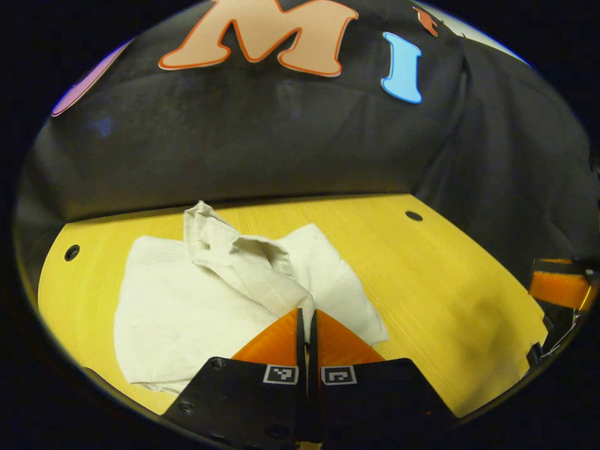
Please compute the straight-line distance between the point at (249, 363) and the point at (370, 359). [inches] ~2.3 inches.
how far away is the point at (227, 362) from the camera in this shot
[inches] ~2.5 inches.
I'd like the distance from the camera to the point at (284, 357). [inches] ~3.1 inches.
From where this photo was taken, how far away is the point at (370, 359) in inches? ~2.9 inches.
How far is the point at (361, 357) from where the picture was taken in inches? ~3.0 inches.
